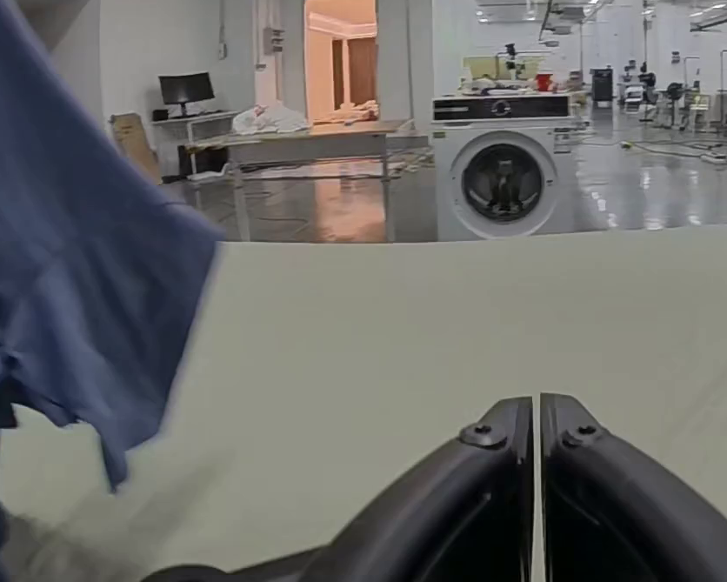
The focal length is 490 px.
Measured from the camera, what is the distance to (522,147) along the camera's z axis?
1.897 metres

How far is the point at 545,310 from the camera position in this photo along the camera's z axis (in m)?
0.673

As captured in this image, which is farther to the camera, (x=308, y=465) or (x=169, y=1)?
(x=169, y=1)

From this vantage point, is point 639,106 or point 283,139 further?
point 639,106

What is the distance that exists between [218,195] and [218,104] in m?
2.050

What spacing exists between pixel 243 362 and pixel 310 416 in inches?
6.52

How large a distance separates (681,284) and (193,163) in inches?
237.39

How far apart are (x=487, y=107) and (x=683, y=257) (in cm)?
131.9

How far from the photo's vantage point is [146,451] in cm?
50.0

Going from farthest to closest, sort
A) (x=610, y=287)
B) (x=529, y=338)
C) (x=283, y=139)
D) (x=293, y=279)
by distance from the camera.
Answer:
1. (x=283, y=139)
2. (x=293, y=279)
3. (x=610, y=287)
4. (x=529, y=338)

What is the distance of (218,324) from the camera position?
0.774m

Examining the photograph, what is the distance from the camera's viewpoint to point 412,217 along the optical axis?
3.480 metres

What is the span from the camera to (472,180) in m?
2.083

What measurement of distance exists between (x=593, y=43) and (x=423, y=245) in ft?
24.222

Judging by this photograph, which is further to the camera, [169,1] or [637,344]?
[169,1]

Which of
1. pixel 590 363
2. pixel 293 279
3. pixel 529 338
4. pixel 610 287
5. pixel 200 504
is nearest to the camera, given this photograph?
pixel 200 504

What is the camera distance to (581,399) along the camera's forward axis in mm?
471

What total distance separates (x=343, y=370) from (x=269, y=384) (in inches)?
3.64

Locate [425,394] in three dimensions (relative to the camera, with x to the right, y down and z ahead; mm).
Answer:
(63, 113, 540)

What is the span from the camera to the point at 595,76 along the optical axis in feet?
21.397

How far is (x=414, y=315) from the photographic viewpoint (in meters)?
0.722

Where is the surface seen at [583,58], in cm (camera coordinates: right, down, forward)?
(334.2, -366.3, 660.5)

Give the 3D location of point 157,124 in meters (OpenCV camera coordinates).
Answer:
(-2.702, -1.867, 5.826)
